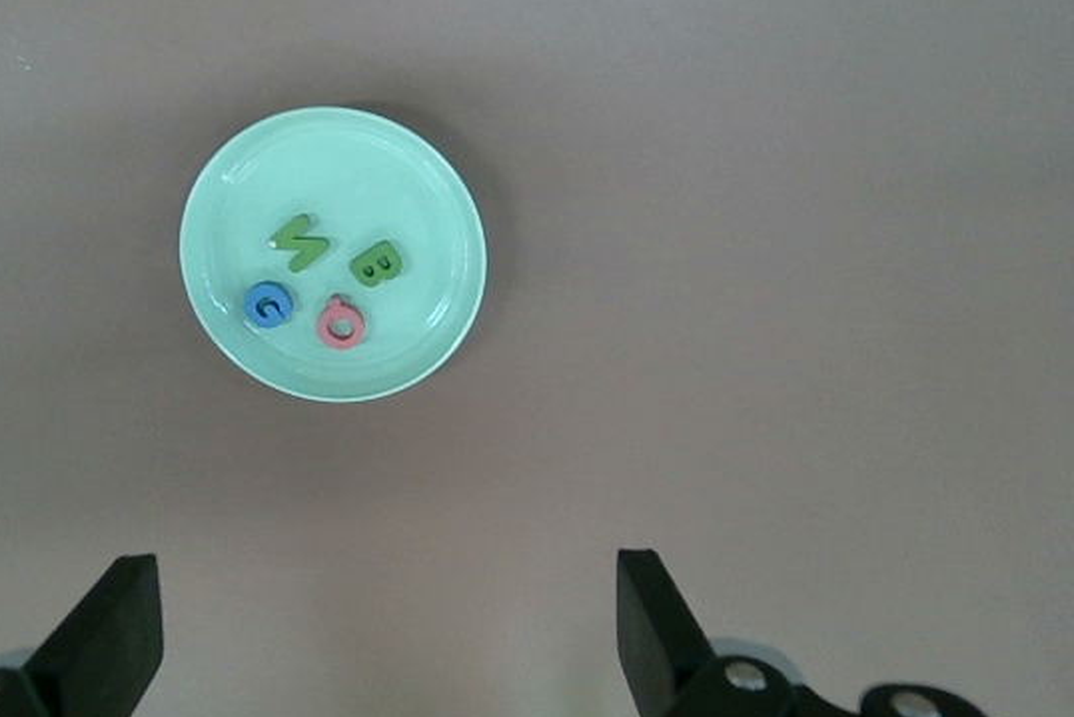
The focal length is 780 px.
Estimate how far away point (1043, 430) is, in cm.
53.8
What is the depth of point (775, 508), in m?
0.568
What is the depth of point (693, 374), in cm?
53.8
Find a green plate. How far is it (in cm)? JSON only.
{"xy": [370, 184], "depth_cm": 50.4}
